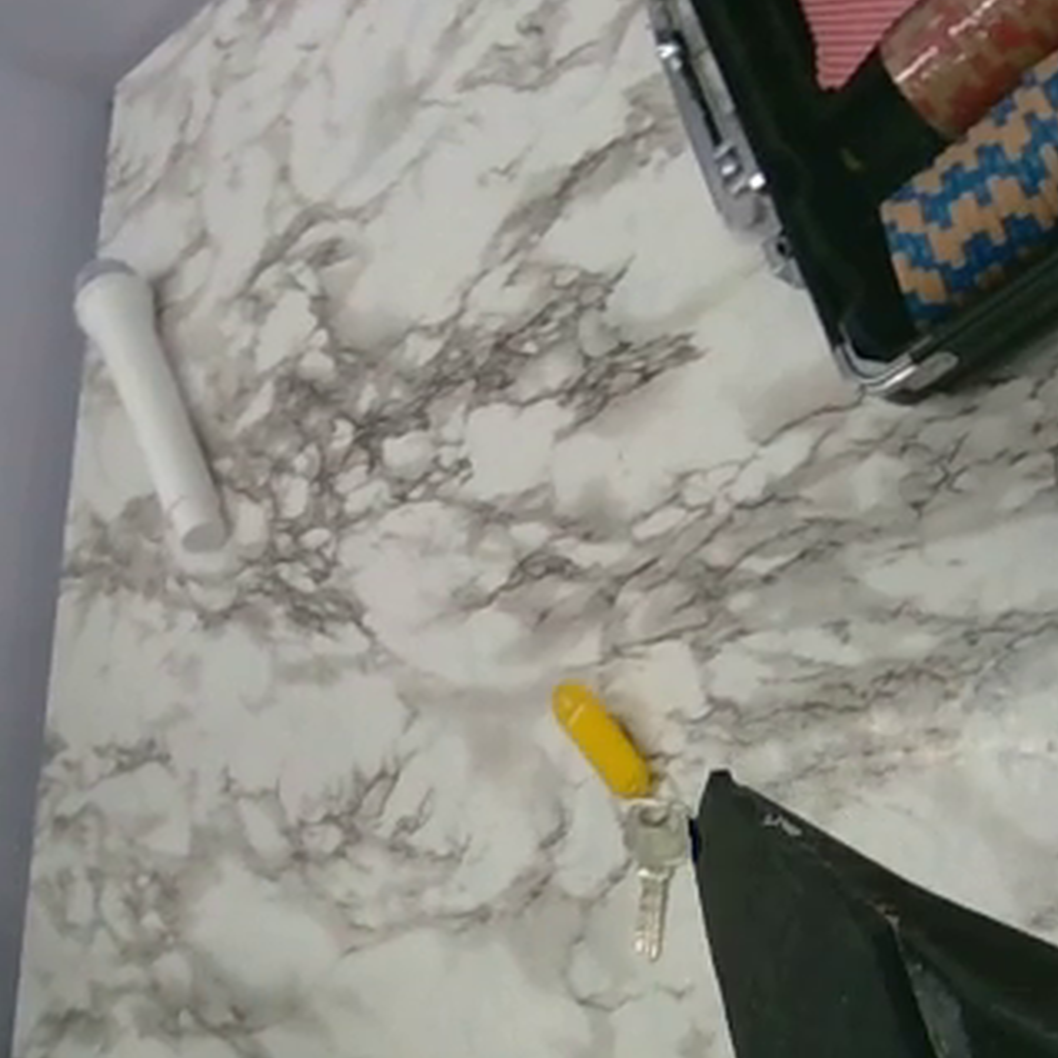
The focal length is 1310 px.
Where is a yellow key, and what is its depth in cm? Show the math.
Location: (600, 740)
Edges: (560, 686), (644, 798)
Size in pixels = sqrt((644 - 560)^2 + (798 - 686)^2) = 140 px
Actual size: about 4.9 cm
Distance from the camera = focal length * actual size / size in pixels = 1310 * 4.9 / 140 = 45.9 cm
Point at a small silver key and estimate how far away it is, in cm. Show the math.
Location: (657, 833)
Edges: (657, 800), (657, 959)
Size in pixels = 959 - 800 = 159 px
Actual size: about 5.3 cm
Distance from the camera = focal length * actual size / size in pixels = 1310 * 5.3 / 159 = 43.7 cm
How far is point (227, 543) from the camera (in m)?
0.713
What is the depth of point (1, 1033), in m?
0.893
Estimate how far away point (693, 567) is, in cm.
44.8
